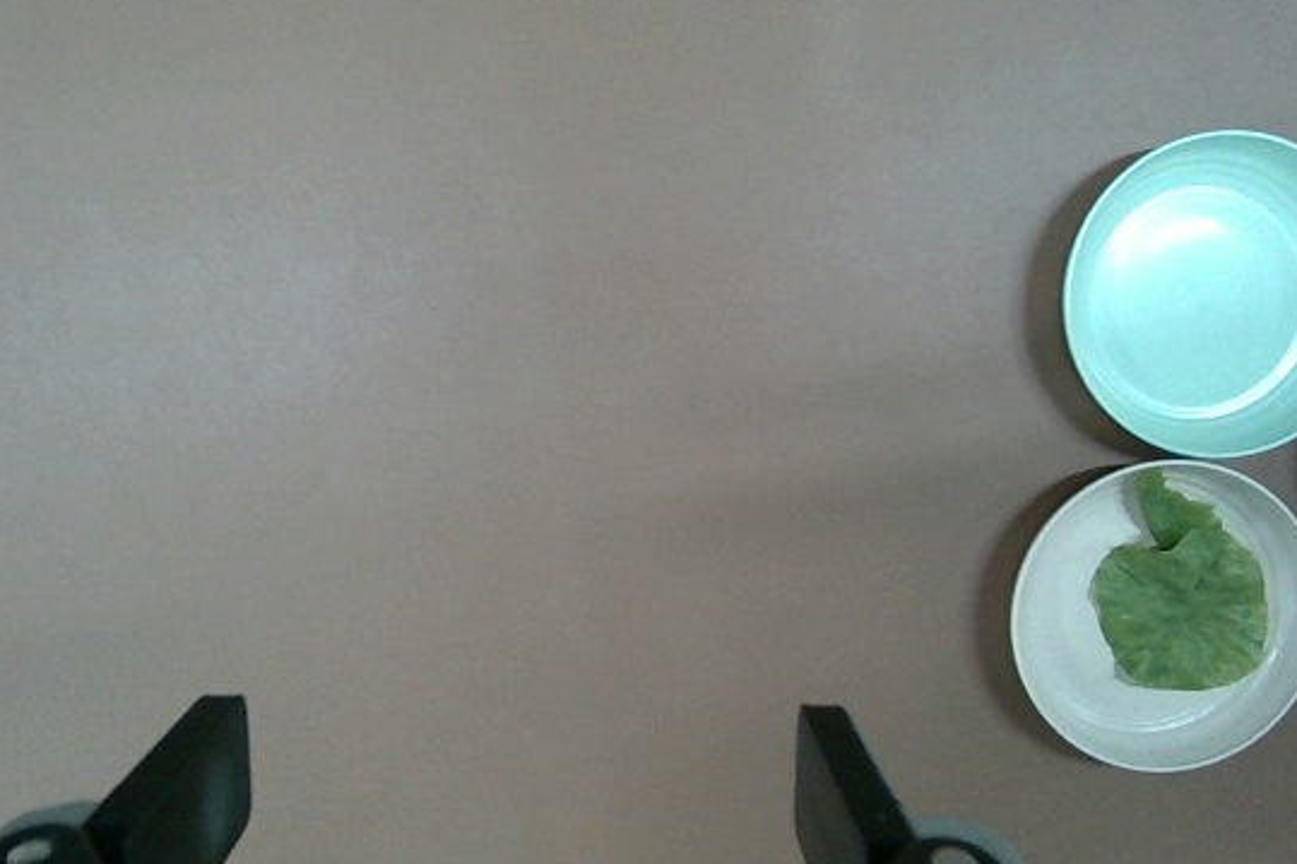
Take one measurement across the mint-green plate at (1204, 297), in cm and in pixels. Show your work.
Actual size: about 19.5 cm
Edge pixels: (1204, 135), (1204, 456)
Size in the image = 456 - 135 = 321 px
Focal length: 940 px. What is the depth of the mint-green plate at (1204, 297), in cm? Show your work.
Depth = focal length * actual size / size in the image = 940 * 19.5 / 321 = 57.1 cm
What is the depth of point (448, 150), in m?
0.566
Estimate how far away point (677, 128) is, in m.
0.569
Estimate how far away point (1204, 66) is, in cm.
57.4
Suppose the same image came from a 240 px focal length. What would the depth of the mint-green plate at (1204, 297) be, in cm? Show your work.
Depth = focal length * actual size / size in the image = 240 * 19.5 / 321 = 14.6 cm
